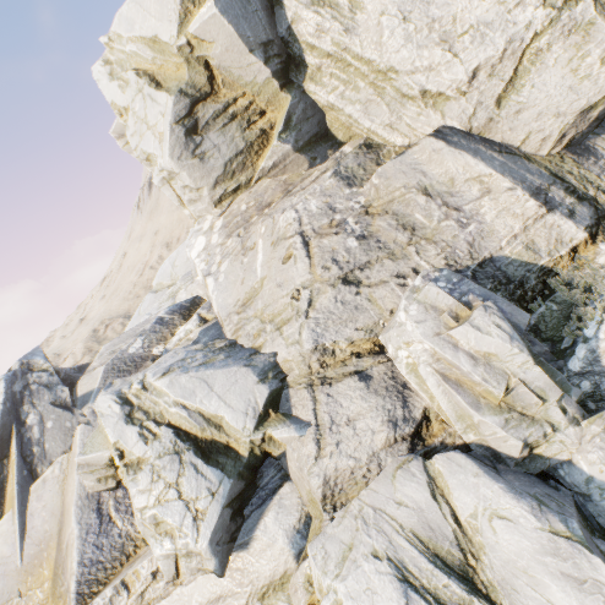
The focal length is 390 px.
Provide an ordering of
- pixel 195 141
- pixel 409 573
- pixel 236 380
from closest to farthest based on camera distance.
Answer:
pixel 409 573
pixel 236 380
pixel 195 141

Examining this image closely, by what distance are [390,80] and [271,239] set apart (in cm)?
605

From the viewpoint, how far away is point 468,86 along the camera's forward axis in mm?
11005

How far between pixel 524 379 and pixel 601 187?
649cm

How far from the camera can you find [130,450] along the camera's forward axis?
9676 mm

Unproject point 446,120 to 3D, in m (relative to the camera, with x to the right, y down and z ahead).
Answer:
(4.35, -5.44, 11.60)

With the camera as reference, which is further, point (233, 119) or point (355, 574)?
point (233, 119)

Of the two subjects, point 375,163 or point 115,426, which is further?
point 375,163

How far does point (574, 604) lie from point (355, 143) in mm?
12984

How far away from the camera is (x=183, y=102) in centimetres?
1431

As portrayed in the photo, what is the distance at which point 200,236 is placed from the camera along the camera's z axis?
1601 cm

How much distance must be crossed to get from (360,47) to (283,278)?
24.1ft

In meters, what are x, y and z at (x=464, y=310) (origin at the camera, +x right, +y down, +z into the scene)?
(3.26, 0.17, 7.59)

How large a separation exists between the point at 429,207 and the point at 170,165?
9.58 meters

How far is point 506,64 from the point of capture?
10443mm

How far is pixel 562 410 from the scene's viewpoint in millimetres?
6638

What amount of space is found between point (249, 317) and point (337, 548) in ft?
21.6

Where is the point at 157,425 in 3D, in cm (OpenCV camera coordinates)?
(-350, 302, 981)

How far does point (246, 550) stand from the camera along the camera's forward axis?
8302 millimetres

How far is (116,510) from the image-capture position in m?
10.4

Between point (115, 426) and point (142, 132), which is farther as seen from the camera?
point (142, 132)

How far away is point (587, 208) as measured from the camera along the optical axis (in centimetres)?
928

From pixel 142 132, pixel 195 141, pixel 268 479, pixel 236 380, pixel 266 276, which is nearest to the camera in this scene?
pixel 268 479
